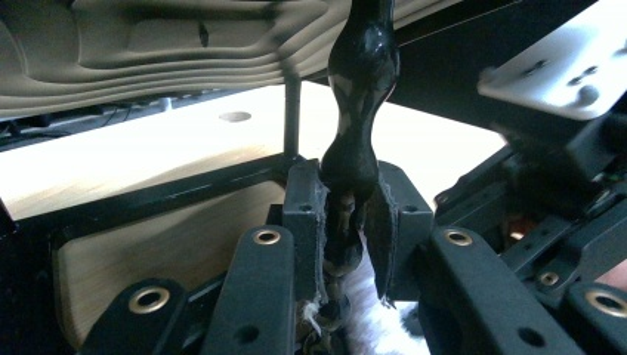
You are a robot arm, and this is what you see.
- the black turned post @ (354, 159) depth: 9.0 cm
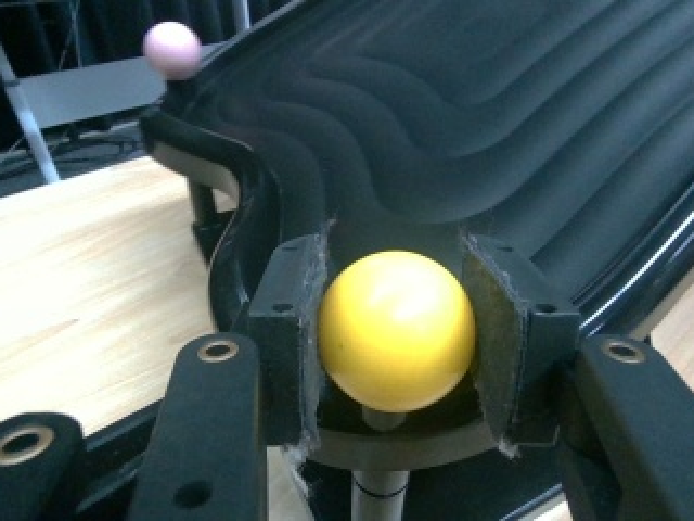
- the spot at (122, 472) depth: 6.2 cm
